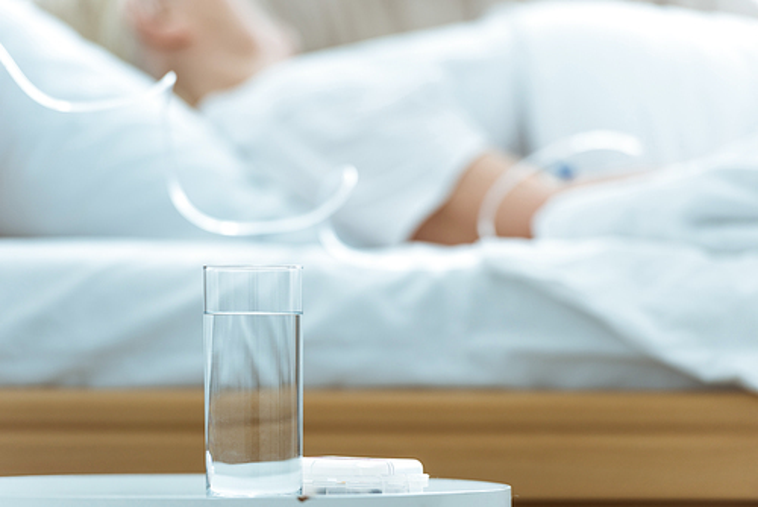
Q: Find the distance between the glass of water seen at (x=252, y=381) and the glass base seen at (x=255, y=478).
A: About 61mm.
Q: Which would measure longer end to end, the glass rim seen at (x=253, y=267) or the glass of water seen at (x=252, y=381)?
A: I'd go with the glass of water.
Q: What is the longest dimension of the glass base seen at (x=255, y=478)?
A: Approximately 60mm.
Q: Let me know the depth of the glass rim seen at (x=253, y=267).
A: Roughly 812mm.
Q: Planning a pinch grasp on the glass of water seen at (x=252, y=381): how wide is it?
A: About 60mm across.
Q: What is the distance between the camera and the glass base seen at (x=255, y=478)?
A: That's 798mm.
